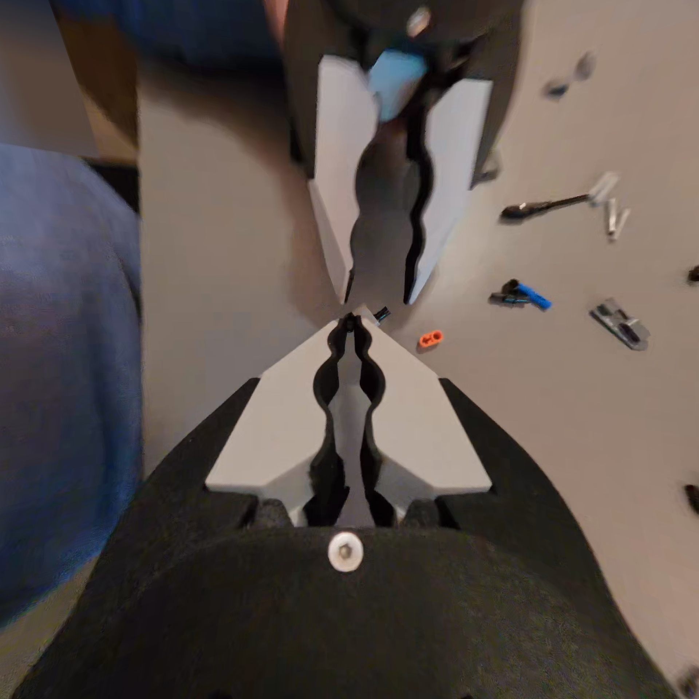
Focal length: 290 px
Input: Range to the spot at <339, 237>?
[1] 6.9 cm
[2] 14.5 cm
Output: [2]
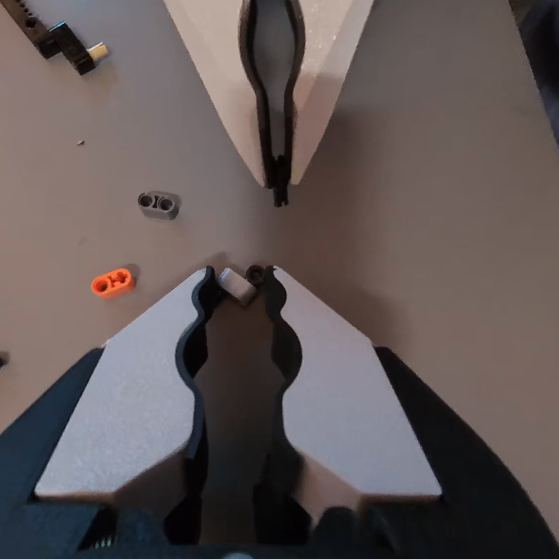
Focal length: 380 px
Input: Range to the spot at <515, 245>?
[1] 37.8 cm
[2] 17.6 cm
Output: [2]
